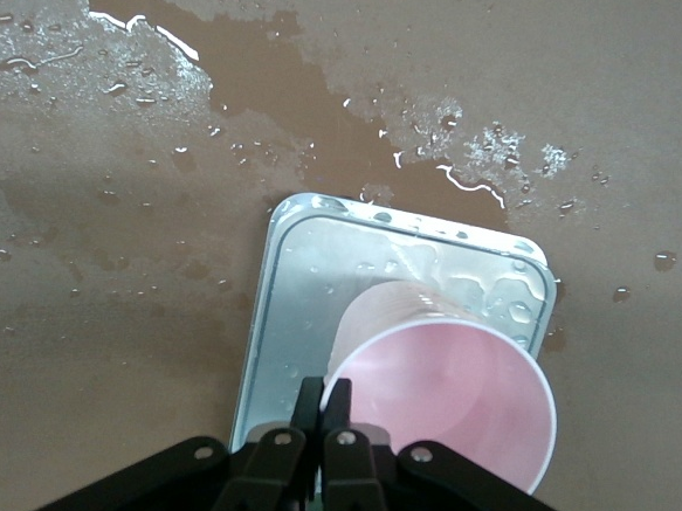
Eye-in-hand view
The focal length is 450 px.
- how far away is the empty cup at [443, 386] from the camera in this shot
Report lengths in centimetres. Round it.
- approximately 21 cm
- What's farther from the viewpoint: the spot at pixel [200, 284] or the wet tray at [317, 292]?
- the spot at pixel [200, 284]
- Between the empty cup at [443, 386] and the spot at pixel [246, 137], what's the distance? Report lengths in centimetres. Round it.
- approximately 16 cm
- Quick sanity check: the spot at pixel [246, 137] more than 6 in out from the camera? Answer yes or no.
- yes
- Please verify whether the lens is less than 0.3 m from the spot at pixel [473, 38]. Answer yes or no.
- yes
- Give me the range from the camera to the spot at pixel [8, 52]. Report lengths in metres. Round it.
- approximately 0.23 m
